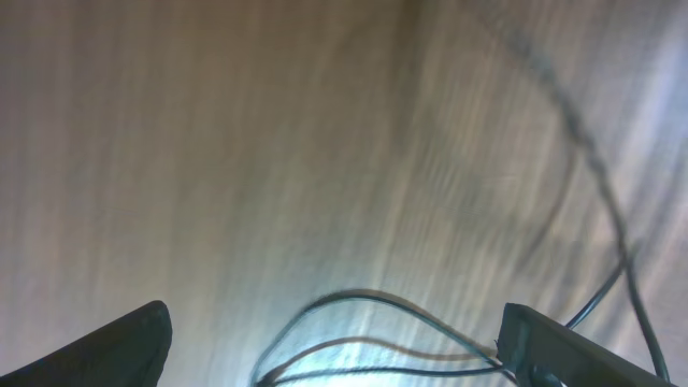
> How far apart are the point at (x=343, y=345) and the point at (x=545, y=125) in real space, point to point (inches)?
Measured point to point, the point at (x=343, y=345) and the point at (x=545, y=125) are 7.7 inches apart.
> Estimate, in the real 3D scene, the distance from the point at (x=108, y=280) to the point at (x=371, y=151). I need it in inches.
The vector from the point at (x=108, y=280) to the point at (x=371, y=151) has a length of 11.3 inches.
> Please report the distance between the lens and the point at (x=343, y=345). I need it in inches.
The point at (x=343, y=345) has a depth from the camera of 10.0 inches.
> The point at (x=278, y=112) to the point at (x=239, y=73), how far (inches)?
The real-world distance between the point at (x=278, y=112) and the point at (x=239, y=73) is approximately 1.7 inches.
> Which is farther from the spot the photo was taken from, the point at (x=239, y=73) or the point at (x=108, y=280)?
In terms of distance to the camera, between the point at (x=239, y=73) and the point at (x=108, y=280) the larger belongs to the point at (x=108, y=280).
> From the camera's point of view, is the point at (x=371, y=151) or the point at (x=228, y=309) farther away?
Between the point at (x=371, y=151) and the point at (x=228, y=309), the one that lies farther from the camera is the point at (x=228, y=309).
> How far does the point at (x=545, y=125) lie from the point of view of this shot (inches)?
The camera is separated from the point at (x=545, y=125) by 7.5 inches.
